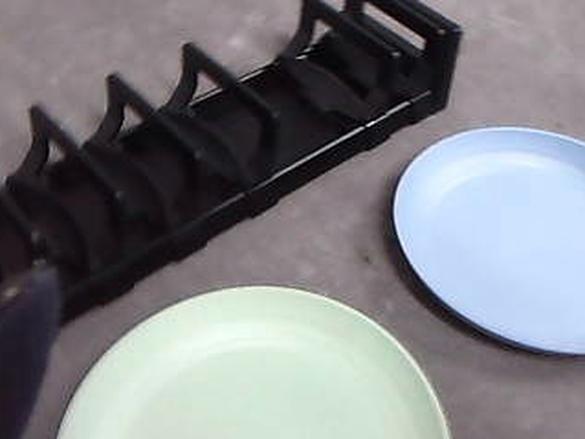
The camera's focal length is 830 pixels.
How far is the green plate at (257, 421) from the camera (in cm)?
43.4
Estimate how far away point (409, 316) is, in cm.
52.5
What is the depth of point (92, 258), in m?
0.51
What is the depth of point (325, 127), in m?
0.64
